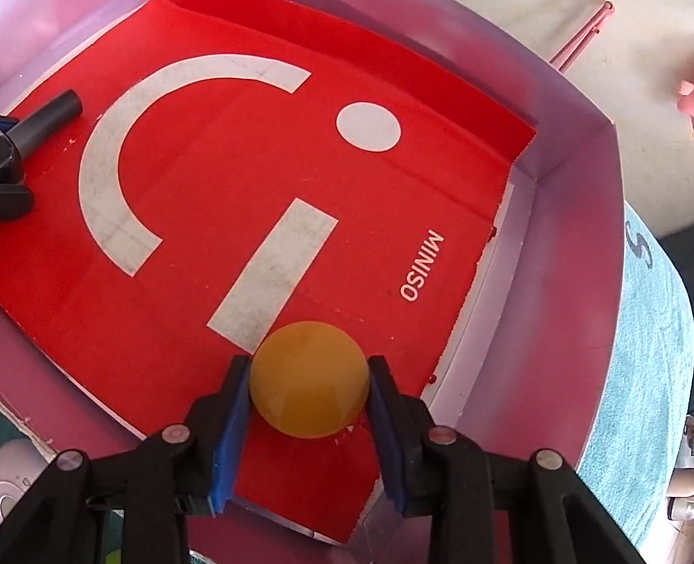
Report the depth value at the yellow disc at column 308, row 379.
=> Around 4.3 inches.
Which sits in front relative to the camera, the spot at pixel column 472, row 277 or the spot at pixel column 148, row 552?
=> The spot at pixel column 148, row 552.
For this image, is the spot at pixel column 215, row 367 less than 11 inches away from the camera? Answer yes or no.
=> Yes.
